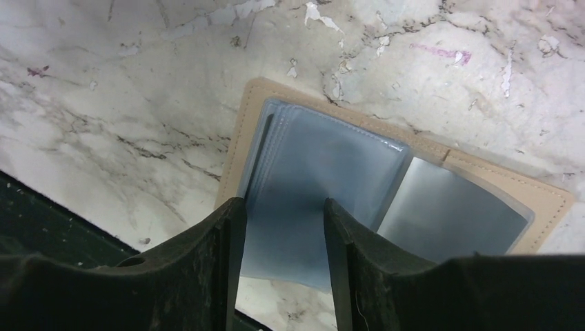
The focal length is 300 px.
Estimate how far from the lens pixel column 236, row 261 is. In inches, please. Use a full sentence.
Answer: Seen from the camera, pixel column 236, row 261 lies at a depth of 5.0 in.
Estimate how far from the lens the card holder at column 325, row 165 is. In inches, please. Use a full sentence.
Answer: Seen from the camera, the card holder at column 325, row 165 lies at a depth of 5.8 in.
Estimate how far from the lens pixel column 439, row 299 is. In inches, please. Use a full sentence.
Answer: Seen from the camera, pixel column 439, row 299 lies at a depth of 1.5 in.
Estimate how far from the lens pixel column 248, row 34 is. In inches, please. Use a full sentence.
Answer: Seen from the camera, pixel column 248, row 34 lies at a depth of 5.6 in.
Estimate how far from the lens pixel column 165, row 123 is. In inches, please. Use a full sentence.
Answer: Seen from the camera, pixel column 165, row 123 lies at a depth of 6.4 in.
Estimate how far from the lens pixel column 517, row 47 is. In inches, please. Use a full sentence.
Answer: Seen from the camera, pixel column 517, row 47 lies at a depth of 5.0 in.
